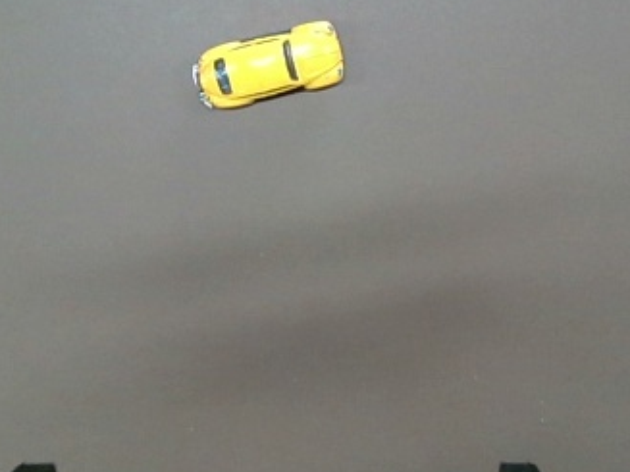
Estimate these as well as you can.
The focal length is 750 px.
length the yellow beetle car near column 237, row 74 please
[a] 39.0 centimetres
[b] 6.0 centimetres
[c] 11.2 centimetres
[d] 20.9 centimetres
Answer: [c]
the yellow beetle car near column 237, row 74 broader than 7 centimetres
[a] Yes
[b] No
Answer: [b]
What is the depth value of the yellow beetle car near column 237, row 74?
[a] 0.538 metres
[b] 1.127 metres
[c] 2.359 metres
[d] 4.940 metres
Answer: [a]
